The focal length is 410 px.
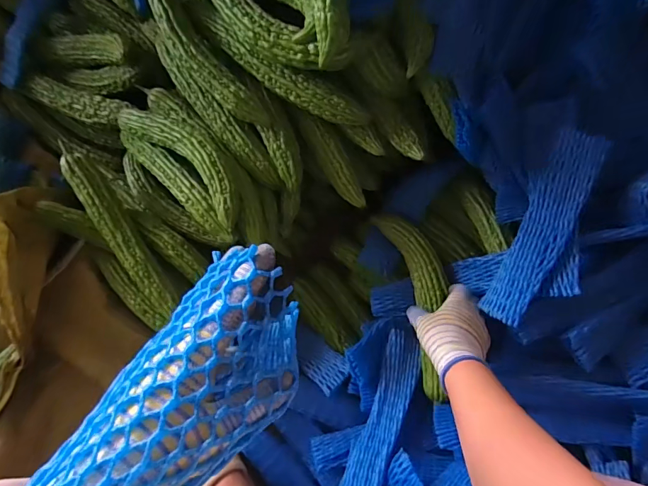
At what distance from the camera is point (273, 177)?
56.2 centimetres

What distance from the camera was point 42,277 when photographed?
632 millimetres

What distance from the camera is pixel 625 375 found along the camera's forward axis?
0.505m

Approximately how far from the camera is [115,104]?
66.0cm

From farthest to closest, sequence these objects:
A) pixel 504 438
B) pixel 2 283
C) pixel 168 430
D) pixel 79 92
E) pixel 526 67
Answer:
1. pixel 79 92
2. pixel 2 283
3. pixel 526 67
4. pixel 504 438
5. pixel 168 430

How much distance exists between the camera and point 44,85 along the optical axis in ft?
2.286

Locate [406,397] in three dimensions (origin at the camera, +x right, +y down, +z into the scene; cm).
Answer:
(11.3, 21.3, 56.6)

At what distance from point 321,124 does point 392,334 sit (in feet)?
1.054

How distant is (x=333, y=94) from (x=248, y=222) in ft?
0.651

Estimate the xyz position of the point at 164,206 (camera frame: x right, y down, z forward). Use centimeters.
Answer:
(-25.1, -5.7, 62.3)

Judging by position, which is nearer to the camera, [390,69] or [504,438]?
[504,438]

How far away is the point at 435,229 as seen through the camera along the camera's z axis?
0.621 m

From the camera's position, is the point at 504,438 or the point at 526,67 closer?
the point at 504,438

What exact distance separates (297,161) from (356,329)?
0.287m

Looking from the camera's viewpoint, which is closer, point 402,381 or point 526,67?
point 526,67

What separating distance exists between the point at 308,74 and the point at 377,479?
519 millimetres

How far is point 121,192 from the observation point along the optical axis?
0.663 m

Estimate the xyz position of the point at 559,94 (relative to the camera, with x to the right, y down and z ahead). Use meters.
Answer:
(0.268, -0.169, 0.479)

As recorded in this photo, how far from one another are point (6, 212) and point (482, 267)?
66.1 cm

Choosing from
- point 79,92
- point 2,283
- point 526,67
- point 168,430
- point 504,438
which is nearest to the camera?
point 168,430

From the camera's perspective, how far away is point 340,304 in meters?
0.669

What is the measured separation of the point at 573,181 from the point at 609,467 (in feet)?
1.104

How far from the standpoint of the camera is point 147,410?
20.8 cm
